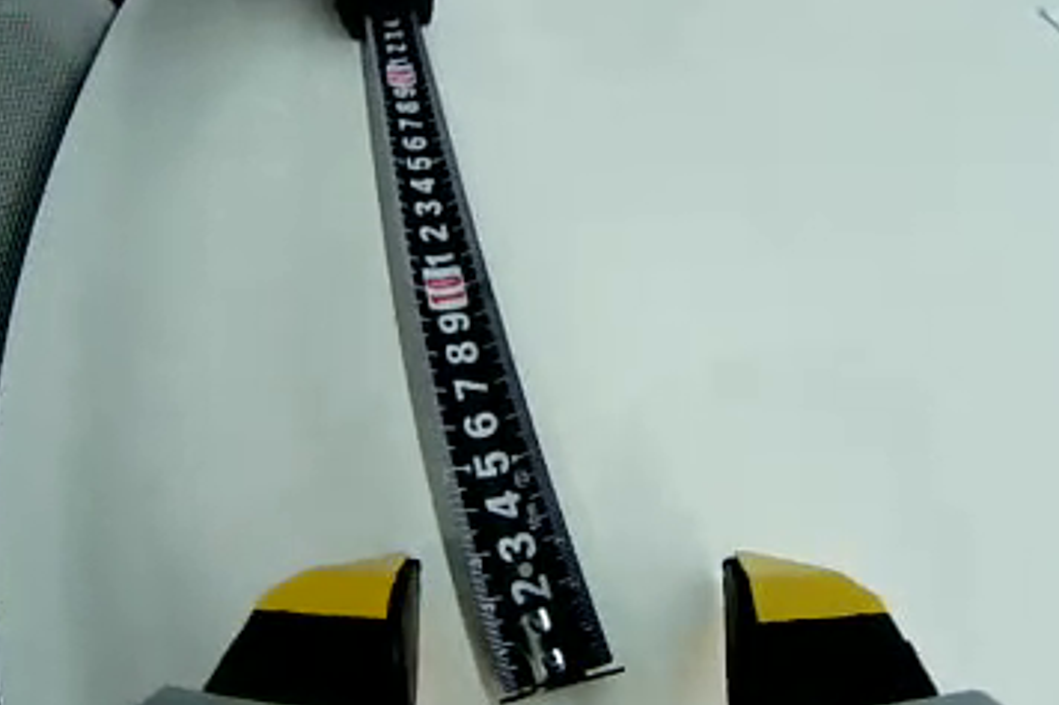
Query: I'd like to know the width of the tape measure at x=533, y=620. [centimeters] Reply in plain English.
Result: Edge to edge, the tape measure at x=533, y=620 spans 2.6 centimeters.
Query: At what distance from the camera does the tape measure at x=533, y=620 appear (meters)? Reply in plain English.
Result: Measured from the camera, the tape measure at x=533, y=620 is 0.114 meters away.
